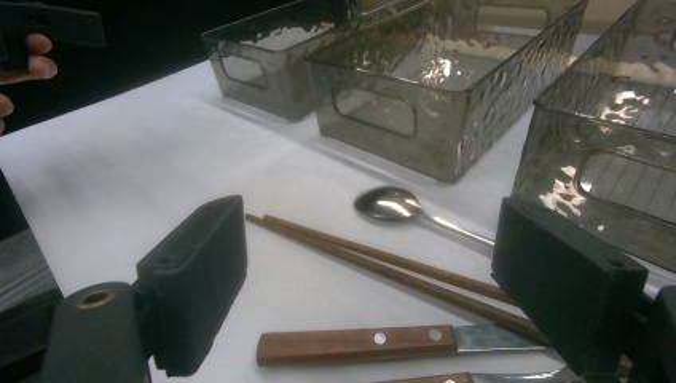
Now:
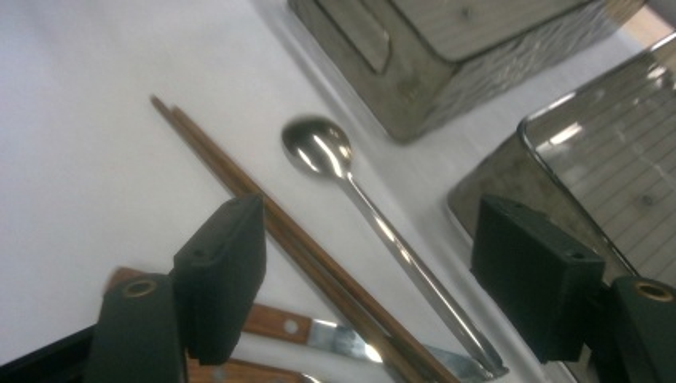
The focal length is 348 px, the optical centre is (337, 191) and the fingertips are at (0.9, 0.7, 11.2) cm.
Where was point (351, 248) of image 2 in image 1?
[453, 264]
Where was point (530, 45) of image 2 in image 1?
[509, 77]
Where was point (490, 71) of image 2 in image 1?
[491, 101]
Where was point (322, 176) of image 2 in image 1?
[400, 223]
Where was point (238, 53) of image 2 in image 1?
[298, 171]
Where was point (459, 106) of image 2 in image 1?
[481, 140]
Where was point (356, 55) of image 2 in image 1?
[389, 133]
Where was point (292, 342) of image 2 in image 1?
[443, 352]
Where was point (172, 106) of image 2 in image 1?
[263, 215]
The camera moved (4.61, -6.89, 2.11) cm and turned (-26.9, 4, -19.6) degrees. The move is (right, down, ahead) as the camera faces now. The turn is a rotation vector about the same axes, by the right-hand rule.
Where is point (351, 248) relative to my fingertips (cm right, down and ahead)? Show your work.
In image 1: (453, 264)
Lens distortion: small
With the camera's turn undone = (453, 264) rotated by (26.9, -4, 19.6) degrees = (423, 131)
Shift in y = 131 - 248 = -117 px
Pixels from centre = 131 - 191 = -60 px
Depth = (focal length × move down - pixels from centre × move ahead) / shift = (348 × (-6.89) - (-60) × 2.11) / (-117) = (-2397.72 - (-126.6)) / (-117) = -2271.12 / (-117) = 19.4 cm
Right of the camera = (x - centre x) × depth / focal length = (351 - 337) × 19.4 / 348 = 0.8 cm
Down from the camera = (y - centre y) × depth / focal length = (248 - 191) × 19.4 / 348 = 3.2 cm
From the fingertips = (right, down, depth) - fingertips = (0.8, 3.2, 19.4) - (0.9, 0.7, 11.2) = (-0.1, 2.5, 8.2) cm
Between the fingers? no
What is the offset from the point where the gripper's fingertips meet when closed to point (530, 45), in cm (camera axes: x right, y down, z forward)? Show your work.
In image 1: (509, 77)
Lens distortion: small
With the camera's turn undone = (509, 77) rotated by (26.9, -4, 19.6) degrees = (586, -54)
Shift in y = -54 - 45 = -99 px
Pixels from centre = -54 - 191 = -245 px
Depth = (focal length × move down - pixels from centre × move ahead) / shift = (348 × (-6.89) - (-245) × 2.11) / (-99) = (-2397.72 - (-516.95)) / (-99) = -1880.77 / (-99) = 19.0 cm
Right of the camera = (x - centre x) × depth / focal length = (530 - 337) × 19.0 / 348 = 10.5 cm
Down from the camera = (y - centre y) × depth / focal length = (45 - 191) × 19.0 / 348 = -8.0 cm
From the fingertips = (right, down, depth) - fingertips = (10.5, -8.0, 19.0) - (0.9, 0.7, 11.2) = (9.6, -8.7, 7.8) cm
Between the fingers? no
